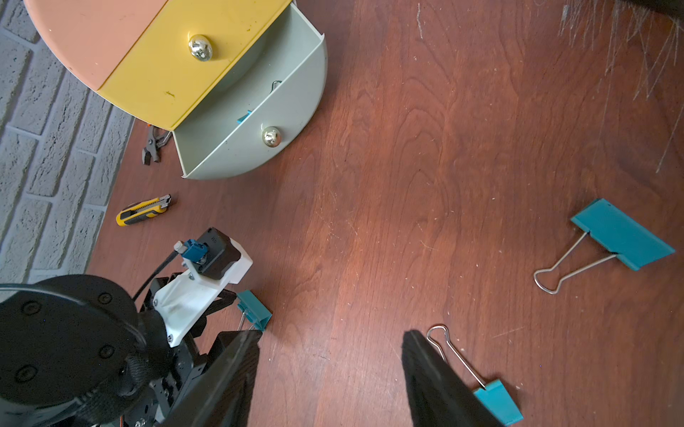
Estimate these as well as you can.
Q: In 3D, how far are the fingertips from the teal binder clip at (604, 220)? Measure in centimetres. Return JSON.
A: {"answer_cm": 24.5}
